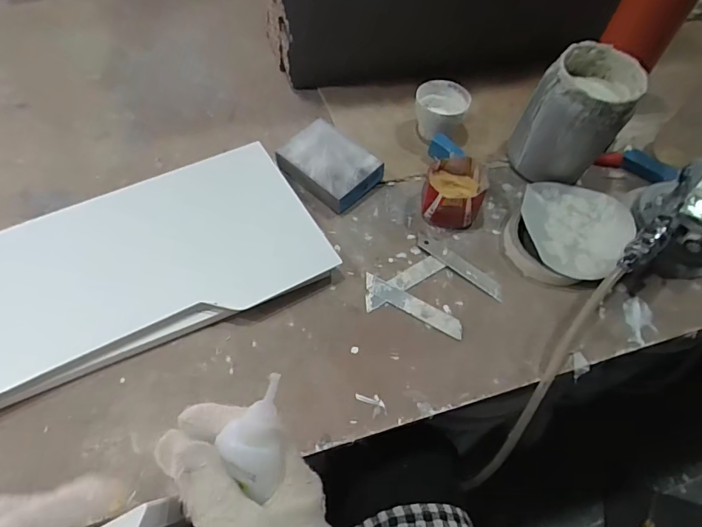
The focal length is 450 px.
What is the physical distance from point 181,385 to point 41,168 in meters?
0.305

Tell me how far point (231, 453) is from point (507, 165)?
439 mm

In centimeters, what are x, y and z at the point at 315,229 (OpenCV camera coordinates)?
(-3.4, -3.3, 43.3)

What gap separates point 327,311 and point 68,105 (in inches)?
15.98

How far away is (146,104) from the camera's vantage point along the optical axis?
54.6 cm

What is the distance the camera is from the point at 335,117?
555mm

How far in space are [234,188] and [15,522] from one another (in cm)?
31.6

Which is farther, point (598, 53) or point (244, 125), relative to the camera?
point (244, 125)

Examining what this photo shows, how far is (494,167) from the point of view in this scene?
20.82 inches

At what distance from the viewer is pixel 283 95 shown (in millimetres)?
573

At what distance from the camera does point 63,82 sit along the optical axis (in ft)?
1.810

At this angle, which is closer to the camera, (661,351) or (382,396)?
(382,396)

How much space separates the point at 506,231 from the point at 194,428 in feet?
1.166

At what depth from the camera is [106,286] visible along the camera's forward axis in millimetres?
423

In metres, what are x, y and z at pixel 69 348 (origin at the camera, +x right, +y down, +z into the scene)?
(-0.254, 0.077, 0.405)

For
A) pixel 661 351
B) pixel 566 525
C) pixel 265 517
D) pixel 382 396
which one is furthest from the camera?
pixel 566 525

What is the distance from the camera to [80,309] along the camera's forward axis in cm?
41.3

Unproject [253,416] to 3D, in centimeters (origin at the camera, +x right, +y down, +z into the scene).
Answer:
(-4.8, 7.6, 22.2)

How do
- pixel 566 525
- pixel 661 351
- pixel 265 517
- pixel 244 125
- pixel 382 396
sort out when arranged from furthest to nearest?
pixel 566 525 → pixel 661 351 → pixel 244 125 → pixel 382 396 → pixel 265 517

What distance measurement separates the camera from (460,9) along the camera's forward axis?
0.744 meters

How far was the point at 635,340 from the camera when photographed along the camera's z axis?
16.35 inches

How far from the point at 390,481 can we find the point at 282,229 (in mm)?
261

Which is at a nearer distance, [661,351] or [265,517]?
[265,517]
